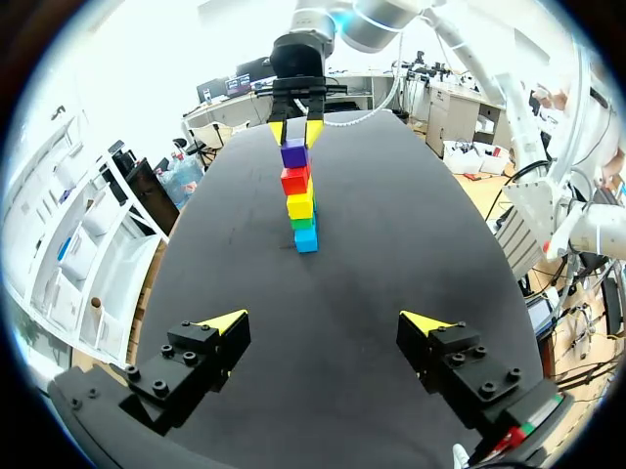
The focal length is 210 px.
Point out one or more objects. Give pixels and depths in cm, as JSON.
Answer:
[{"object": "purple cube", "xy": [293, 154], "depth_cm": 24.7}]

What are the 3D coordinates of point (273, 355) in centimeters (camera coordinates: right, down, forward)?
(-6.2, 14.6, 22.6)

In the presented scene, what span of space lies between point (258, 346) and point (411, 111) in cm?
289.5

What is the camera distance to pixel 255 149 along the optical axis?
1.964 feet

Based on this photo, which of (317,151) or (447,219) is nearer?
(447,219)

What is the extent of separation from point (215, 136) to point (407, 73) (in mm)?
2285

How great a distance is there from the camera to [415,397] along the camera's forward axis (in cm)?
17.0

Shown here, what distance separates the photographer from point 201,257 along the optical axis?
0.340 meters

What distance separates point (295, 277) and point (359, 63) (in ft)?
9.618

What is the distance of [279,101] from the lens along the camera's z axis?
0.820ft

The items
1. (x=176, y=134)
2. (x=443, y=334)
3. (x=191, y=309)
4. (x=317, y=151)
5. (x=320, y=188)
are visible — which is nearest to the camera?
(x=443, y=334)

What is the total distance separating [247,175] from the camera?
0.500 m

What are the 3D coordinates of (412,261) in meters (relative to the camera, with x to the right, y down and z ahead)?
(0.135, 0.033, 0.289)

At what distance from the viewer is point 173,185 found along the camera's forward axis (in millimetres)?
1614

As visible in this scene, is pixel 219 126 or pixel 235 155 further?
pixel 219 126

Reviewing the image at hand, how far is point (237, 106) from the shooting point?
257.6 cm

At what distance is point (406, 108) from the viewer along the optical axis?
2171 millimetres

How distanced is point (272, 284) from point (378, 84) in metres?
3.096
